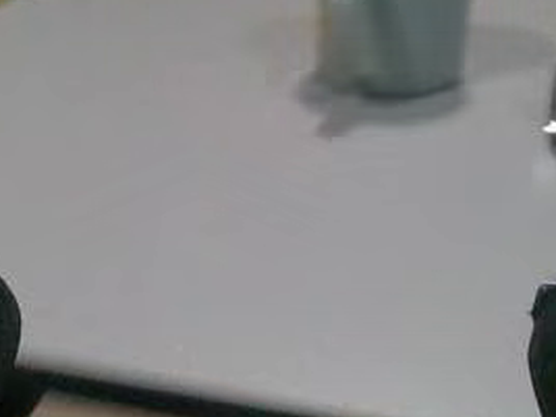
Estimate how far from the lens the surface at x=453, y=34 is.
A: 129mm
B: 235mm
C: 428mm
Answer:
C
Going by depth from the camera, is the surface at x=84, y=359 the nearer one relative to the surface at x=366, y=52?
A: Yes
B: No
Answer:
A
Could you estimate how far the surface at x=260, y=44 is from the camera?
A: 503mm
B: 351mm
Answer:
A
Does the gap between the lens and the surface at x=467, y=150 exceed 900mm?
A: Yes
B: No
Answer:
B
How far is the surface at x=256, y=337 from me, looking through this camera?
A: 128mm
B: 59mm
C: 276mm
Answer:
C
What's the depth to the surface at x=293, y=393?
A: 621mm
B: 973mm
C: 396mm
D: 253mm
Answer:
D
